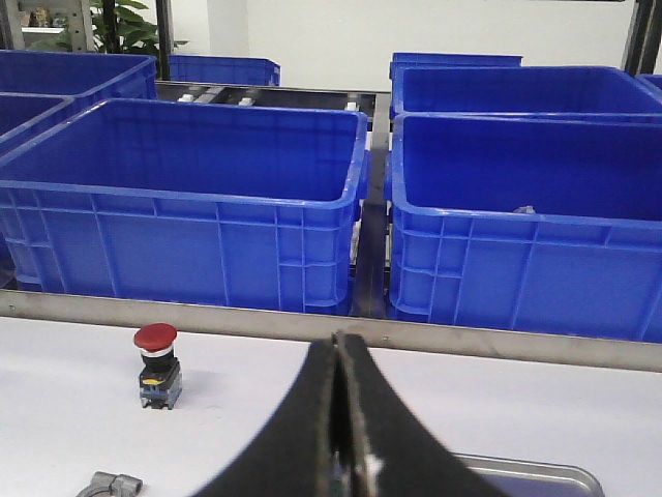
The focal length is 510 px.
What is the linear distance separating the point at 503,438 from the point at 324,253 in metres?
0.248

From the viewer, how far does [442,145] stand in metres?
0.771

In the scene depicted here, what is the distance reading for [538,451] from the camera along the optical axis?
45.3 cm

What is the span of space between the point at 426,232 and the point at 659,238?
21.8 centimetres

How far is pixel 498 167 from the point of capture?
77.7cm

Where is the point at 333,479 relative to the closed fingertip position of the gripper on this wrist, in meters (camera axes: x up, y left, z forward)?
(-0.001, 0.002, -0.047)

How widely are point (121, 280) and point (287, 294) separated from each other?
7.90 inches

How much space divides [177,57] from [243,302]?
5.941 ft

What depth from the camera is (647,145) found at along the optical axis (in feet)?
2.404

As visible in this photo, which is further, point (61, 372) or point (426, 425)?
point (61, 372)

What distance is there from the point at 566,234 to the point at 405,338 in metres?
0.204

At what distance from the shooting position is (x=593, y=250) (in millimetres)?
510

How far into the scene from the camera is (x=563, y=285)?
0.537 metres

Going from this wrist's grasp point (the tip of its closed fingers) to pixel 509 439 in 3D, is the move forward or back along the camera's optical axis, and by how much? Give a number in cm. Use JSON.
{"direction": "forward", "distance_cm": 35.0}

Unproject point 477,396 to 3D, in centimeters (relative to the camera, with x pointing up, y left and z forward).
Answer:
(-16.1, -15.1, 51.8)

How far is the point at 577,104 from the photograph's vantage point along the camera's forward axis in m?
1.006

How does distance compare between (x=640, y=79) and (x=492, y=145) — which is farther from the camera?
(x=640, y=79)

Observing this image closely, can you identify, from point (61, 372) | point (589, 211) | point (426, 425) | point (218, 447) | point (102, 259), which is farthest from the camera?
point (589, 211)

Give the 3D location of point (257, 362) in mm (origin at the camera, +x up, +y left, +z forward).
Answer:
(-138, 78, 559)

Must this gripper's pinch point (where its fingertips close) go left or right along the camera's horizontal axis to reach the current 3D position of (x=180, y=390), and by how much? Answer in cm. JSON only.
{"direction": "left", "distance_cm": 15.1}

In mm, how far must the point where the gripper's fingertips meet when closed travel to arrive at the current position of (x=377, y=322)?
473

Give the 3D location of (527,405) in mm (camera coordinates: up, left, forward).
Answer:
(-166, -197, 507)

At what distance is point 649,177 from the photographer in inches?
29.57

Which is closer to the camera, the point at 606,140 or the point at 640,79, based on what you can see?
the point at 606,140

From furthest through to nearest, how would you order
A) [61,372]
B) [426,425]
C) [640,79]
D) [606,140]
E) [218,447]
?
[640,79]
[606,140]
[61,372]
[426,425]
[218,447]

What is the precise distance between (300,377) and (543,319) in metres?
0.532

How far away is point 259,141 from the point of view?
2.665 ft
